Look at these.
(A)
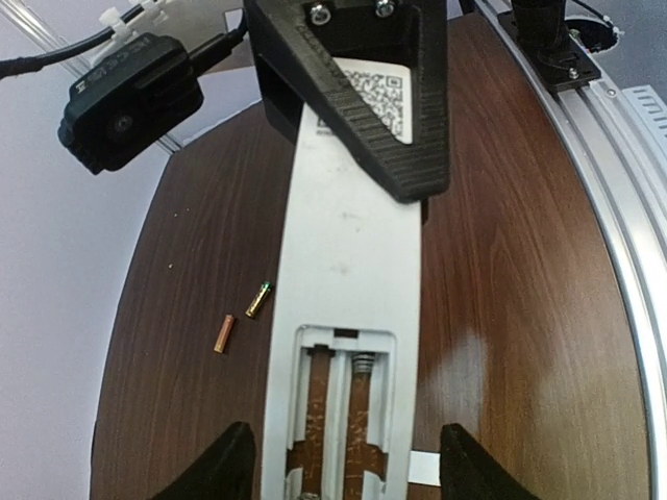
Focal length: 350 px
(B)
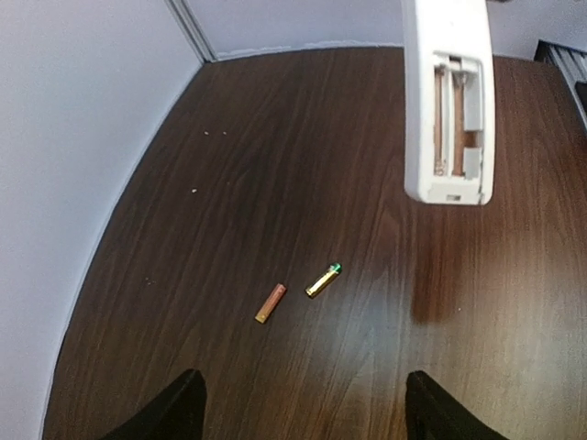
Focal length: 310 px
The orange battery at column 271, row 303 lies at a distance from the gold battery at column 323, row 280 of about 6 centimeters.
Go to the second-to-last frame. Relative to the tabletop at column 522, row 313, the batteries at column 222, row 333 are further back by 13 centimeters.
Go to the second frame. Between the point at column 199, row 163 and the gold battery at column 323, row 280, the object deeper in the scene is the point at column 199, row 163.
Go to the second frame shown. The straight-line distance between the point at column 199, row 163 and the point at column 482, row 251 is 39 centimeters.
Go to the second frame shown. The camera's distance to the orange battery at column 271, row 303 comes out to 30 centimeters.
